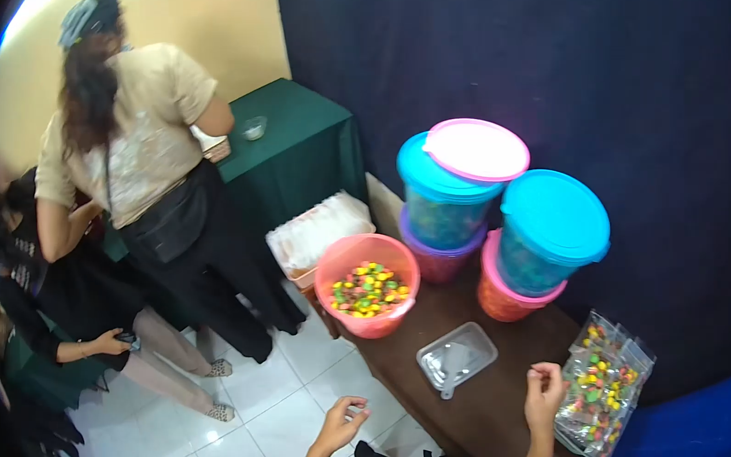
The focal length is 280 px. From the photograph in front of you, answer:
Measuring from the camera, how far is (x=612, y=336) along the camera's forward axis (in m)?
0.439

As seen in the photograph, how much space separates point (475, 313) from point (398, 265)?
0.243 meters

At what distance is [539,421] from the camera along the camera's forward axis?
0.853 ft

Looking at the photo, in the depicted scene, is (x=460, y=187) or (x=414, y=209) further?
(x=414, y=209)

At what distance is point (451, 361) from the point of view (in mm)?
571

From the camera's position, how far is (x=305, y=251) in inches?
33.49

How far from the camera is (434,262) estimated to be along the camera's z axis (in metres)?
0.678

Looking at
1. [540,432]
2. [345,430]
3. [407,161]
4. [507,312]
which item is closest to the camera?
[540,432]

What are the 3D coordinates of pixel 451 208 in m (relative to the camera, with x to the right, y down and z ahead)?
(0.162, -0.039, 0.518)

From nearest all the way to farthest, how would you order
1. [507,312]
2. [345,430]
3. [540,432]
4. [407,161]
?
1. [540,432]
2. [345,430]
3. [407,161]
4. [507,312]

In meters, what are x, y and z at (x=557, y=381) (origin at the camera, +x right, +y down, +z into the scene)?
(0.259, 0.218, 0.283)

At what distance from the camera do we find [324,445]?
325 mm

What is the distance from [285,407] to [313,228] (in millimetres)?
844

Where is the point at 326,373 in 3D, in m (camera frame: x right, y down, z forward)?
(-0.190, 0.653, 1.151)

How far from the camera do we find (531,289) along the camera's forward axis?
46.7 centimetres

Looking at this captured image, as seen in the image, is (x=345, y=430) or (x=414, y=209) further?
(x=414, y=209)

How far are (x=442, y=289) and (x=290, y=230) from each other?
1.717 ft

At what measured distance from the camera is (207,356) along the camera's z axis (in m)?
1.235

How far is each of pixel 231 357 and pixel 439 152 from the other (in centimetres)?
139.2

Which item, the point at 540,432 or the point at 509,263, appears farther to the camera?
the point at 509,263

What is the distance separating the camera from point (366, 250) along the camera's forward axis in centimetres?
70.2

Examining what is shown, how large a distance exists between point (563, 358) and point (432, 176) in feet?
1.692

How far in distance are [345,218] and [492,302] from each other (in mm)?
511
